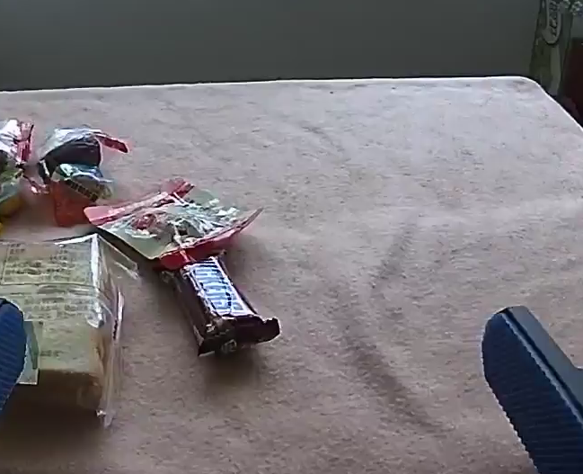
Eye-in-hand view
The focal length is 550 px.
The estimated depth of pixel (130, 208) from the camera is 34.7 cm.
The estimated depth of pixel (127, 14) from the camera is 84.2 cm.
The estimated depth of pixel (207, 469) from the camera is 20.5 cm.
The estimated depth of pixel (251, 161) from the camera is 39.7 cm.
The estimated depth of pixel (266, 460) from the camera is 21.1 cm.
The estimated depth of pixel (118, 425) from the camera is 21.9 cm.
